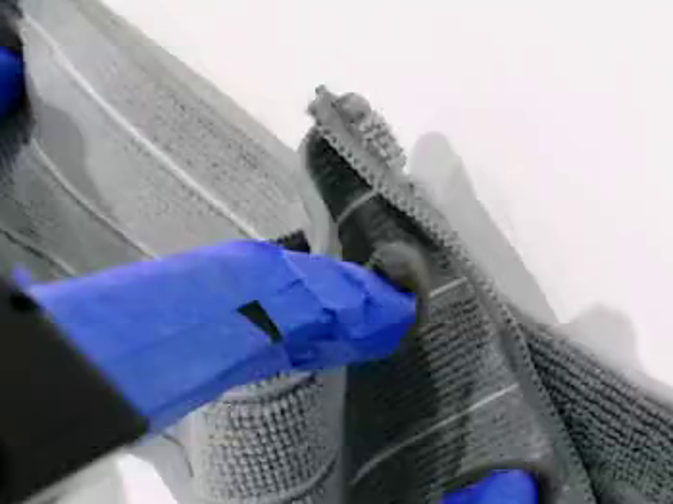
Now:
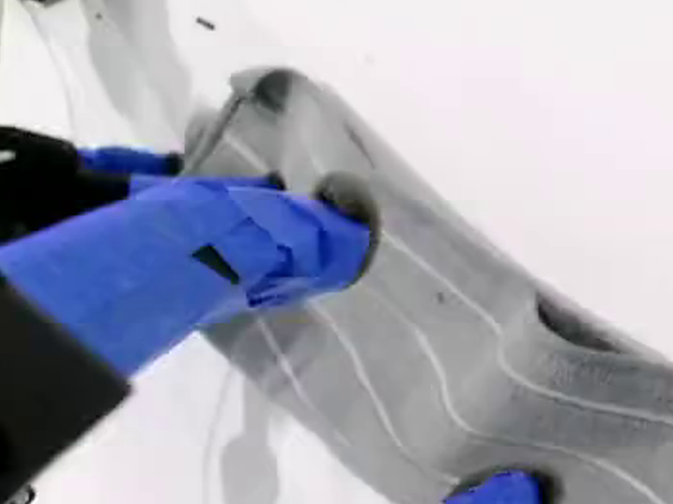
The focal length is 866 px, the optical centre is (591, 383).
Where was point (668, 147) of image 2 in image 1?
out of view
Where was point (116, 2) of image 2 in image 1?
out of view
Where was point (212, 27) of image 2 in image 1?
out of view
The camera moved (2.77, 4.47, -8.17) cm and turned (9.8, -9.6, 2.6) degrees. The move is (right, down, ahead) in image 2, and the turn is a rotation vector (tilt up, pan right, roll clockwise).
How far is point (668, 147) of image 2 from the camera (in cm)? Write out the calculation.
Same point in image 1: out of view, so can't triangulate
Estimated depth ≈ 24.1 cm
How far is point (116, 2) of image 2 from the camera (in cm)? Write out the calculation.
Same point in image 1: out of view, so can't triangulate
Estimated depth ≈ 42.5 cm
